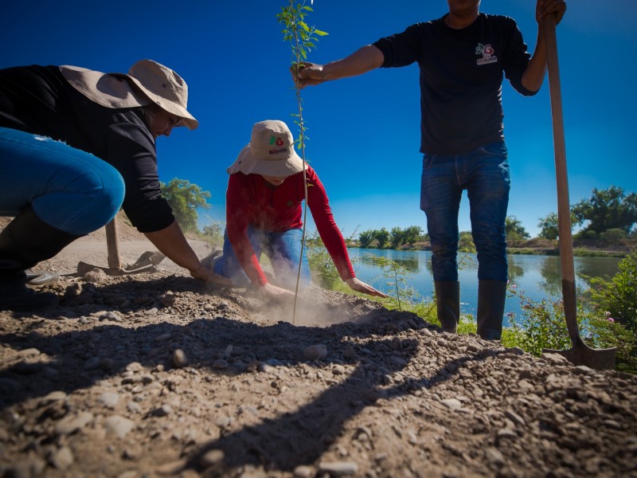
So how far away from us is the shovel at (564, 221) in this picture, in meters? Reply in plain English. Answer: Depth: 1.26 m.
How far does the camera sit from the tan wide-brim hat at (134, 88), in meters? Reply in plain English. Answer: It's about 1.30 m away.
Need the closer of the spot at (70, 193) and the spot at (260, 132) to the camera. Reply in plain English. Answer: It looks like the spot at (70, 193) is nearer.
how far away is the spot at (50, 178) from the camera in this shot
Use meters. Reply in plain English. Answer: About 1.05 m.
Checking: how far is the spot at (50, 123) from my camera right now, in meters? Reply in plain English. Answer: Its depth is about 1.15 m.
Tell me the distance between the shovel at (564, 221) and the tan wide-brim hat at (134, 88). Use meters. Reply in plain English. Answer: ~1.60 m
